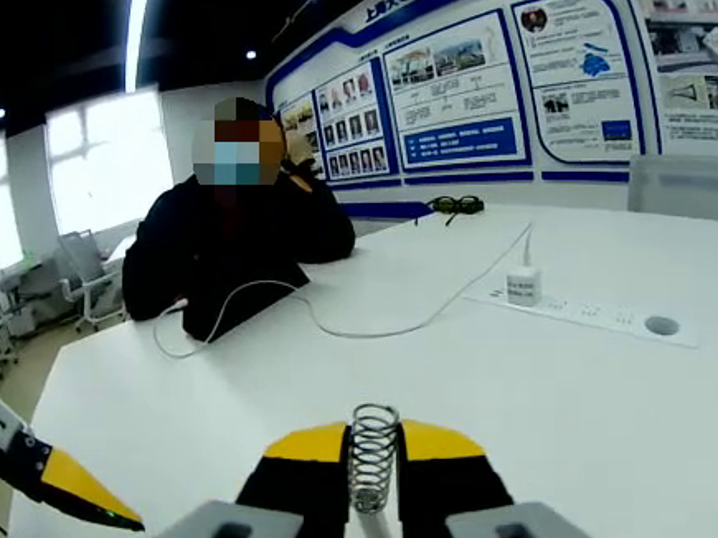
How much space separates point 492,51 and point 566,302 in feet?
7.158

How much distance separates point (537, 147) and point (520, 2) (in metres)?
0.983

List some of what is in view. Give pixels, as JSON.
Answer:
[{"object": "spring", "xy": [370, 472]}]

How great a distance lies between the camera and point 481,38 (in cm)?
185.1

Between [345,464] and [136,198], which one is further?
[136,198]

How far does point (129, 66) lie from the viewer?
2.553 metres

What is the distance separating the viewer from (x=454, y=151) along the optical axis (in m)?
2.412

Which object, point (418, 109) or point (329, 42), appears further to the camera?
point (329, 42)

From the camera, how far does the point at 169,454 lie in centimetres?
22.7

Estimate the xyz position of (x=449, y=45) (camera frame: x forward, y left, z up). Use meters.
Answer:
(2.063, -0.638, 1.612)

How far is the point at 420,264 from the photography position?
593mm

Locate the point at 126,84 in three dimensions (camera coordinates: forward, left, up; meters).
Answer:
(2.998, 2.799, 2.139)

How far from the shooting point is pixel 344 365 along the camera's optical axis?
0.333 metres

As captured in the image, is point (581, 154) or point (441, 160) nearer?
point (581, 154)

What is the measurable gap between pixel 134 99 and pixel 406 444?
16.514 ft

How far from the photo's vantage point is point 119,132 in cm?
343.5

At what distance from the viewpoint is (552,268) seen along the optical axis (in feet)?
1.511

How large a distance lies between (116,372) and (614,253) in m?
0.771
